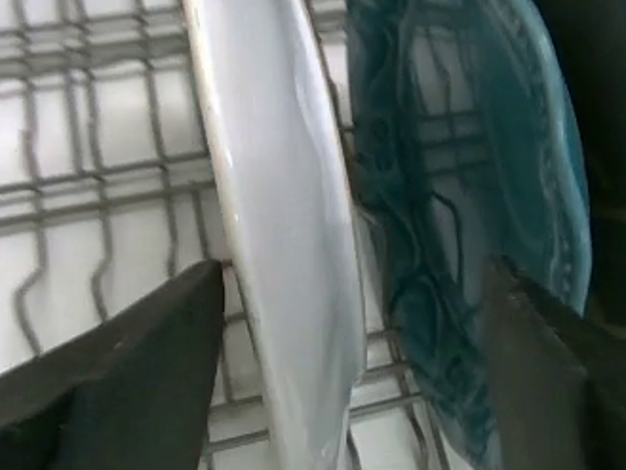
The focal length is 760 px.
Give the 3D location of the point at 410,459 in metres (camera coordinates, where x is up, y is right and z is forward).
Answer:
(-0.094, 0.041, 0.321)

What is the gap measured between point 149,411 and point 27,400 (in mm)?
23

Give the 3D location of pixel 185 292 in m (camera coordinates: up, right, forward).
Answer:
(-0.009, -0.021, 0.126)

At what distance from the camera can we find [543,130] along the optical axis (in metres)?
0.159

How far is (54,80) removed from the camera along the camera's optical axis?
14.76 inches

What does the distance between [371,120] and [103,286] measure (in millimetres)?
139

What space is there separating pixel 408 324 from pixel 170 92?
16.5 cm

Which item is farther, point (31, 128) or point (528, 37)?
point (31, 128)

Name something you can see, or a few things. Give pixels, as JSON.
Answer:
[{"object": "dark brown-rimmed plate", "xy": [604, 99]}, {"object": "scalloped teal plate", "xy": [461, 156]}]

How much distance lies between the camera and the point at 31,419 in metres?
0.077

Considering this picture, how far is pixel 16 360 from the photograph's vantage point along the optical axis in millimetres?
331

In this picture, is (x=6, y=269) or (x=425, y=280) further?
(x=6, y=269)

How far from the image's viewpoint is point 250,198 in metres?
0.145

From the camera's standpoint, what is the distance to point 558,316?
4.25 inches

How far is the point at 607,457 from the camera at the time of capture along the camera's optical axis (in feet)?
0.224

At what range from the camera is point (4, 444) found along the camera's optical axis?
69 millimetres

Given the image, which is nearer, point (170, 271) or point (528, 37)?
point (528, 37)

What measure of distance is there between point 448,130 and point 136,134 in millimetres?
175
